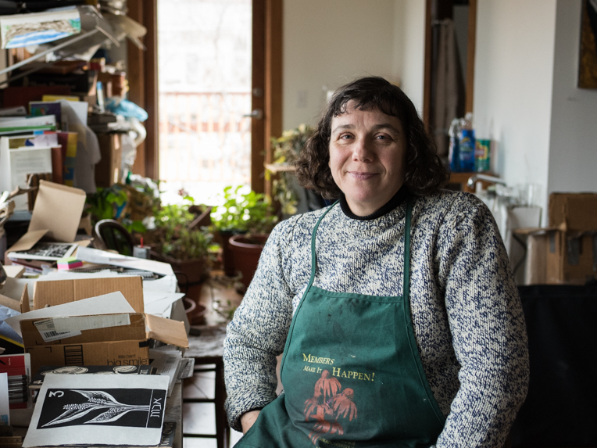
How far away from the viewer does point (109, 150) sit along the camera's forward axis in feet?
11.9

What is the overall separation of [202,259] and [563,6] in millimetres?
2172

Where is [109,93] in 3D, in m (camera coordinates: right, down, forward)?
(-1.17, -0.80, 4.62)

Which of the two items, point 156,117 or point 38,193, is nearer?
point 38,193

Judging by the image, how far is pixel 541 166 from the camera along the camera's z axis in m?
3.38

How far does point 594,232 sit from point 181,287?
6.68 ft

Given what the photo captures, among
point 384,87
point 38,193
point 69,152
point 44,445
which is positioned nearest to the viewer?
point 44,445

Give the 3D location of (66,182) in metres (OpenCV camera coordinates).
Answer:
(-0.92, -0.16, 2.98)

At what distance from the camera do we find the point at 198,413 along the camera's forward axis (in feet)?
10.2

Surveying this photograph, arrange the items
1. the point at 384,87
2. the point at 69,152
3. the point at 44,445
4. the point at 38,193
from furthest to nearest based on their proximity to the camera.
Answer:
the point at 69,152
the point at 38,193
the point at 384,87
the point at 44,445

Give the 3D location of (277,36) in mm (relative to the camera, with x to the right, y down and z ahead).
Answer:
(-160, -1387, 5628)

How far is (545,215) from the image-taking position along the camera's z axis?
3.35 m

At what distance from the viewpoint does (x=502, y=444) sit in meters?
1.39

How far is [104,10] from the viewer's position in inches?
140

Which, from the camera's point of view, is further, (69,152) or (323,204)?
(323,204)

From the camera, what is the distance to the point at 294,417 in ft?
4.91

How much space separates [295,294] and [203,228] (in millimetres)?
3488

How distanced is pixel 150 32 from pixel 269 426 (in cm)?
458

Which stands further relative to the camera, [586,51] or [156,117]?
[156,117]

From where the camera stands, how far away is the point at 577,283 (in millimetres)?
3326

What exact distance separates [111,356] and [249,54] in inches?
181

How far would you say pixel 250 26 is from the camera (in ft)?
18.9

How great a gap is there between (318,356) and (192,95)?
4.61m
